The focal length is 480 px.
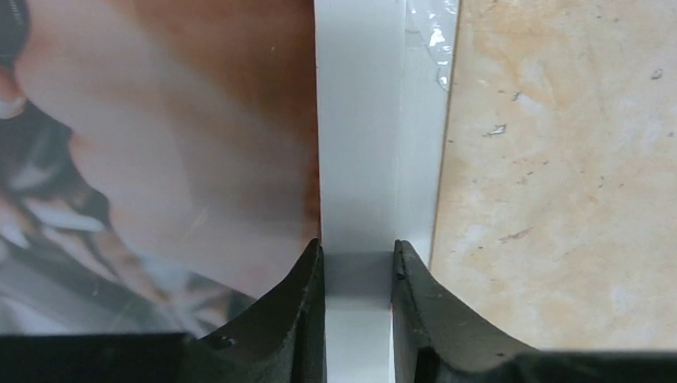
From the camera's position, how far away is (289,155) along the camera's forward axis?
5.74 inches

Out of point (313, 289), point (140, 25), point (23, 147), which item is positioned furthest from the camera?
point (23, 147)

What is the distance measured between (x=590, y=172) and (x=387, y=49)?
0.266 feet

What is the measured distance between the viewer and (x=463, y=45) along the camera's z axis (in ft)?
0.425

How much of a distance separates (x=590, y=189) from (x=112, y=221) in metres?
0.158

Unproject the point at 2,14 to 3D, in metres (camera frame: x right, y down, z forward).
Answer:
(-0.092, -0.048, 0.133)

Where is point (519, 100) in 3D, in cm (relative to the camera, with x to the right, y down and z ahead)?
(5.3, -2.7, 13.6)

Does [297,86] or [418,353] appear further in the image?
[297,86]

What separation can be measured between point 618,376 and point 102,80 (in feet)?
0.478

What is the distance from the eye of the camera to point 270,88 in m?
0.136

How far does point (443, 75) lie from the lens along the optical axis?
0.133 metres

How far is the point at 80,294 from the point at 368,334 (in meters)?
0.109

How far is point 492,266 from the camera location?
16.4 cm

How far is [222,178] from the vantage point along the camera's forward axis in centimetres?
15.1

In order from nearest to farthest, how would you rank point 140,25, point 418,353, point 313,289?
1. point 418,353
2. point 313,289
3. point 140,25

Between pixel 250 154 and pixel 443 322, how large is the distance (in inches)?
3.34

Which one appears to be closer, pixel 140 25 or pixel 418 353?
pixel 418 353

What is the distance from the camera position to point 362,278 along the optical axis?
0.140 metres

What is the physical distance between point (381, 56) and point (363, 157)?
0.026 meters

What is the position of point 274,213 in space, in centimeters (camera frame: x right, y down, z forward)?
(-2.1, 0.7, 15.6)

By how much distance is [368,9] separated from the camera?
0.105m

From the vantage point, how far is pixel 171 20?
0.425 feet

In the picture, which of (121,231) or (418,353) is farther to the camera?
(121,231)
